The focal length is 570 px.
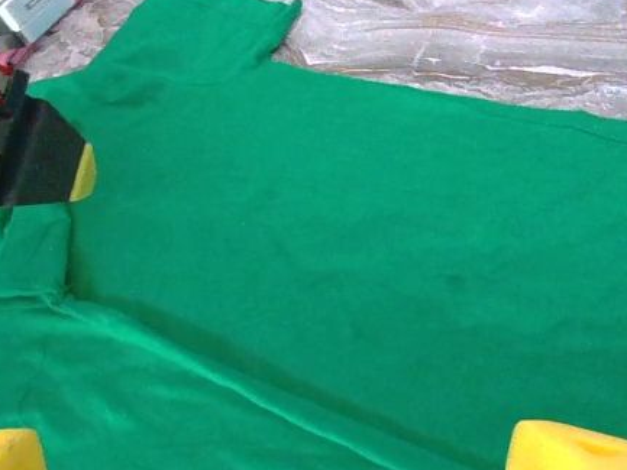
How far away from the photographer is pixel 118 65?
0.454 m

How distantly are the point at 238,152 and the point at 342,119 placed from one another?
0.238ft

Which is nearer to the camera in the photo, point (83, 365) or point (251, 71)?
point (83, 365)

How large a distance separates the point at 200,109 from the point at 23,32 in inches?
5.92

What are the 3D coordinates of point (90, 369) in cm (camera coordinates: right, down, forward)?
(-12.5, 7.6, 30.7)

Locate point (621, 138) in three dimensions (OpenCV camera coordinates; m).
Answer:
(0.169, -0.053, 0.323)

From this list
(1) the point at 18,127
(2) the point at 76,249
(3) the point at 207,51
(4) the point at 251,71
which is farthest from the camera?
(3) the point at 207,51

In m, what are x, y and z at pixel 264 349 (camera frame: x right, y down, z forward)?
(-0.026, 0.060, 0.295)

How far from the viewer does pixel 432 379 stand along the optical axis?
0.271 m

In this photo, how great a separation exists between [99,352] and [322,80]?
23.3 centimetres

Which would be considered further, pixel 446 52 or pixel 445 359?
pixel 446 52

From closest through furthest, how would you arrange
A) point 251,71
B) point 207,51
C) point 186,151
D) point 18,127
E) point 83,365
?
point 18,127 → point 83,365 → point 186,151 → point 251,71 → point 207,51

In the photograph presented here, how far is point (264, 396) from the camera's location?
0.280 meters

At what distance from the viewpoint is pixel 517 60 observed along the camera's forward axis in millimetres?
376

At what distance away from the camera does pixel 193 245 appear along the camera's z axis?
343 millimetres

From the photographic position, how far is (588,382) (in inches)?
10.11

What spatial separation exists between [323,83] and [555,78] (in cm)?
14.7

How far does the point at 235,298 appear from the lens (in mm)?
316

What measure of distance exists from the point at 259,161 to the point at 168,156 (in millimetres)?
69

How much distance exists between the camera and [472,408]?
26.0 cm

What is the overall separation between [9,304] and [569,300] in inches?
12.66

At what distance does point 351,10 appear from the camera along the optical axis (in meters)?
0.443

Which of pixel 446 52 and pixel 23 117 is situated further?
pixel 446 52
